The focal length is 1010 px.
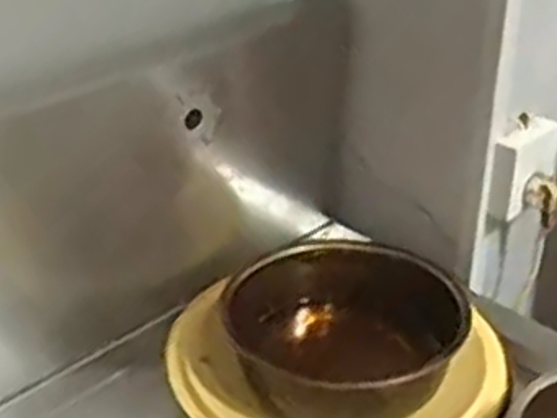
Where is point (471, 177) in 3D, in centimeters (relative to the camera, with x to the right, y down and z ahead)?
(20.8, -3.4, 108.8)

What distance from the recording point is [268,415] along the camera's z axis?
904 millimetres

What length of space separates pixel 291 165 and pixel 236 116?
8.9cm

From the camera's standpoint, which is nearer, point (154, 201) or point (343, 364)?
point (343, 364)

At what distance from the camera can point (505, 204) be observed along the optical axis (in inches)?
42.59

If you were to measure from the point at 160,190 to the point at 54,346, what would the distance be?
0.732 feet

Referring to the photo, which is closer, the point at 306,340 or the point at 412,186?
the point at 306,340

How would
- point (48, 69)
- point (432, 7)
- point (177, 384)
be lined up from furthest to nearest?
point (48, 69) > point (432, 7) > point (177, 384)

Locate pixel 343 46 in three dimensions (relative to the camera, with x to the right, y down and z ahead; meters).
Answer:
(0.073, -0.181, 1.122)

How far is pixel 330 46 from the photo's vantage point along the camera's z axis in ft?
3.709

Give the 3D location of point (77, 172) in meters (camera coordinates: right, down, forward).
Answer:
(-0.230, -0.042, 1.160)

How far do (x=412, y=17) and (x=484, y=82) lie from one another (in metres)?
0.102

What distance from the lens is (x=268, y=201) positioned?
4.053 ft

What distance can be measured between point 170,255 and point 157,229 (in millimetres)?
34

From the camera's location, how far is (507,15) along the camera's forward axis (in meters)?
0.983

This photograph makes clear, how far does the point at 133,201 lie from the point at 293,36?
265 millimetres

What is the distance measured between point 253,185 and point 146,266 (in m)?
0.169

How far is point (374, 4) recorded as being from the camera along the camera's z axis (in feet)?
3.508

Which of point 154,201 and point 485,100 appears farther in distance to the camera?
point 154,201

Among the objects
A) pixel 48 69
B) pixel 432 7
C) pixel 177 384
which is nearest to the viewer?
pixel 177 384

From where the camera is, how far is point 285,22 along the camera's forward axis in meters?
1.144

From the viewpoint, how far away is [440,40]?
40.96 inches

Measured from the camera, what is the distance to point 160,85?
117.2cm
